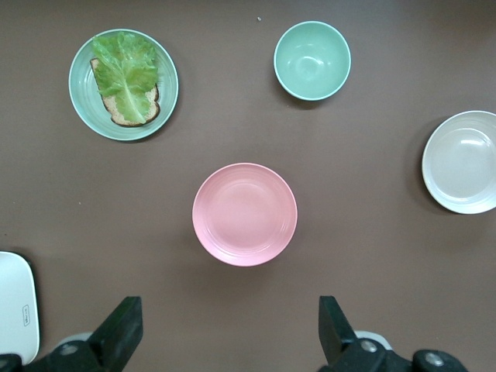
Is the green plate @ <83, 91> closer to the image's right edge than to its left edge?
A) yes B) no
B

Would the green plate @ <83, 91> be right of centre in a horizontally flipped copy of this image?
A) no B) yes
B

